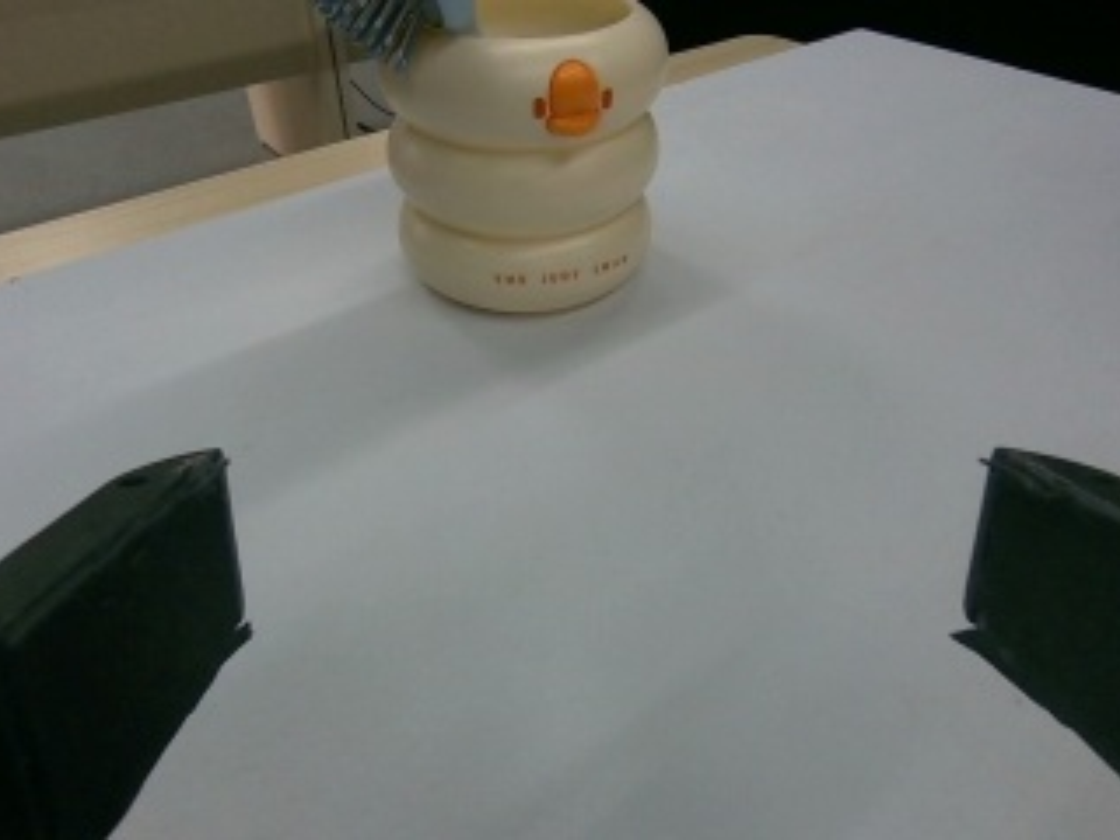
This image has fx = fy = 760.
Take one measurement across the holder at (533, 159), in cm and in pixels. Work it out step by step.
Actual size ≈ 9.6 cm
Opposite edges: (390, 157), (656, 157)
Apparent size = 656 − 390 = 266 px
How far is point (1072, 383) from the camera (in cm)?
26.8
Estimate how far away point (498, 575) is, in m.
0.204
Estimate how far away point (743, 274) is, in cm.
32.1
